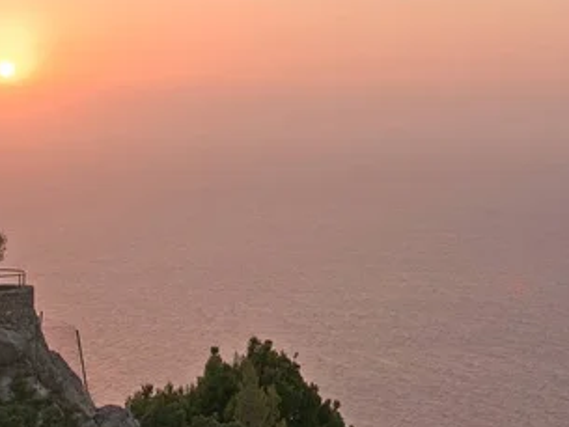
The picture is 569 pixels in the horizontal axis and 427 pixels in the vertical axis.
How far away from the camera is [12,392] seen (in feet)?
92.8

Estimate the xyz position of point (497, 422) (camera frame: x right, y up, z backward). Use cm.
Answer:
(1504, -1478, -8044)

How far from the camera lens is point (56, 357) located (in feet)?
117

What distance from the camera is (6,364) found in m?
30.9

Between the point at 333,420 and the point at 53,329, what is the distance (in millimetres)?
10827

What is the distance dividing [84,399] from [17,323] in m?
3.33

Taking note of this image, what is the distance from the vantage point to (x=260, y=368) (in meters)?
43.3

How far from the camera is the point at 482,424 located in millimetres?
79342

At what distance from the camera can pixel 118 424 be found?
28677mm

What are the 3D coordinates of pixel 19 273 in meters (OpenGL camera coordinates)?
(-8.39, -1.89, -35.41)

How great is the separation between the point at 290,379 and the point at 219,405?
343 centimetres

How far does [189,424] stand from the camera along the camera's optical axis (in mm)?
29825

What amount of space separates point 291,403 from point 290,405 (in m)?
0.13

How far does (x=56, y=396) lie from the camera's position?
30.3 meters

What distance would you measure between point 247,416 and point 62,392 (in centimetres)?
727

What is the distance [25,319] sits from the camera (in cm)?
3340

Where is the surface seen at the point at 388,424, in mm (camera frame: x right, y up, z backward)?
(7125, -14400, -77461)
